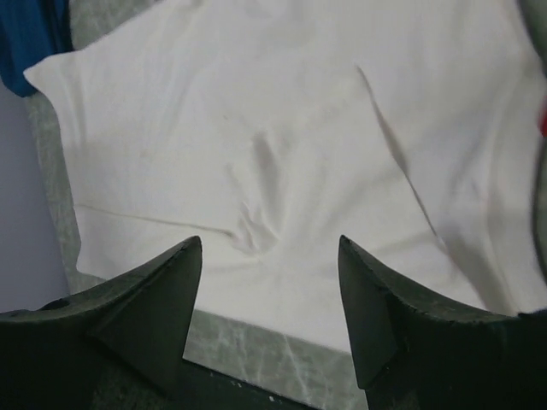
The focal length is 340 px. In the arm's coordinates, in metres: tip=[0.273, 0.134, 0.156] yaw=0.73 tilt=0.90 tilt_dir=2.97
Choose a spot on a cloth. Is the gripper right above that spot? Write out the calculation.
Cloth: pixel (268, 128)
Going straight down, the gripper lands at: (389, 195)
Error right in the picture ≈ -0.119 m
Error up in the picture ≈ 0.051 m
Picture right, in the arm's axes = (cos(yaw), sin(yaw)) = (cos(0.73), sin(0.73)) = (0.745, 0.667)
Picture up, in the arm's axes = (-sin(yaw), cos(yaw)) = (-0.667, 0.745)
Move = error right × picture right + error up × picture up = -0.119 × (0.745, 0.667) + 0.051 × (-0.667, 0.745) = (-0.123, -0.041) m
Goal = tip + move = (0.273, 0.134) + (-0.123, -0.041) = (0.150, 0.093) m
Length of the move = √((-0.123)² + (-0.041)²) = 0.130 m
Lined up (within 0.02 m)? 0.130 ≥ 0.02, so no
